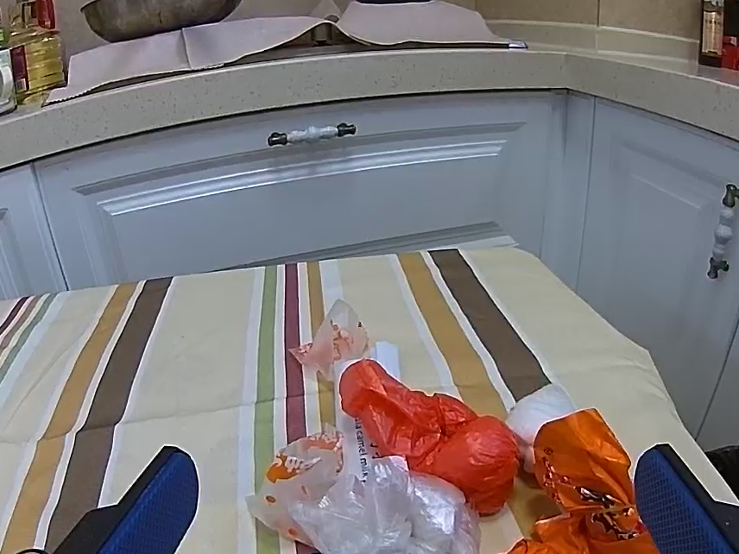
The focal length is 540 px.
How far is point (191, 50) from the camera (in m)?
0.651
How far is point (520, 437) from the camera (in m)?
0.258
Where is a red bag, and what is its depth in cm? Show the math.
Pixel: (457, 445)
Opposite edges: (341, 378), (513, 480)
Size in pixels = √((513 − 341)² + (480 − 378)²) = 200 px
Physical size ≈ 9.5 cm
Distance = focal length × physical size ÷ size in pixels = 540 × 9.5 ÷ 200 = 25.6 cm
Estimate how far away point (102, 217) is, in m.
0.624
